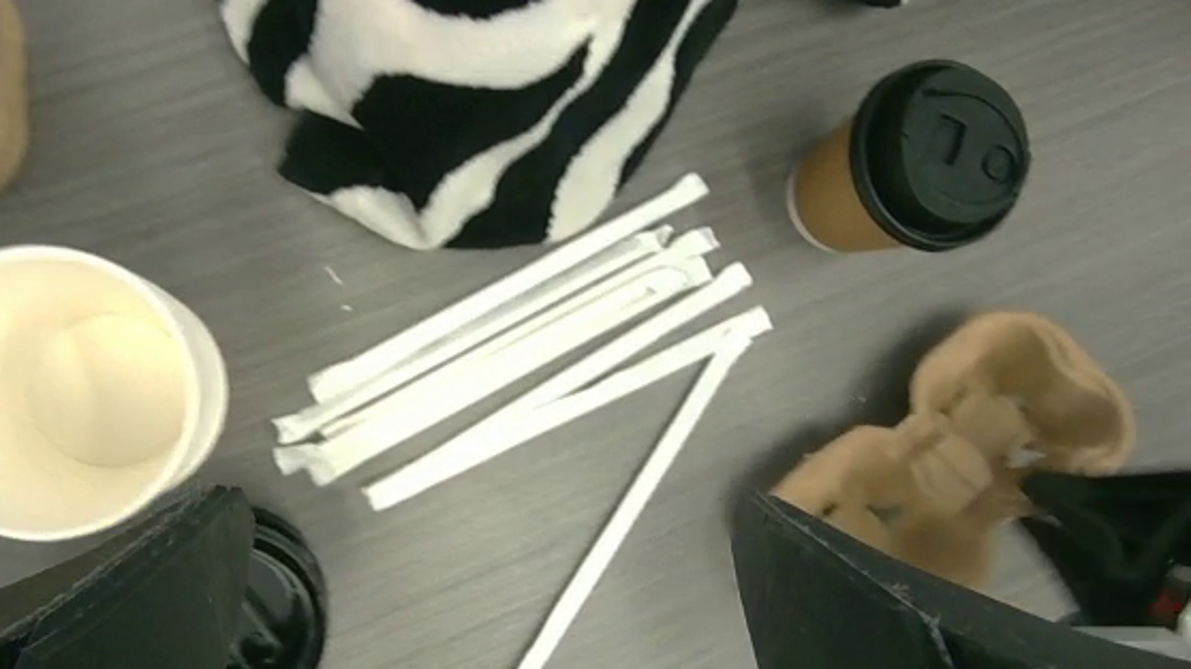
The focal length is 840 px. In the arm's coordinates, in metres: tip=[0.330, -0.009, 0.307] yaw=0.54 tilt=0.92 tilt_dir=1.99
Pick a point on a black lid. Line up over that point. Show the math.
Black lid: pixel (911, 159)
Where the gripper would land: (407, 456)
Offset right in the image ~ 0.218 m
Offset up in the image ~ 0.135 m
Image right, in the arm's axes = (cos(yaw), sin(yaw)) = (cos(0.54), sin(0.54)) = (0.858, 0.514)
Image up, in the arm's axes = (-sin(yaw), cos(yaw)) = (-0.514, 0.858)
Move = offset right * image right + offset up * image up = 0.218 * (0.858, 0.514) + 0.135 * (-0.514, 0.858) = (0.118, 0.228) m
New position = tip + move = (0.330, -0.009) + (0.118, 0.228) = (0.448, 0.219) m
Length of the move = sqrt(0.118**2 + 0.228**2) = 0.257 m
Lined up before moving (within 0.02 m)? 0.257 >= 0.02, so no
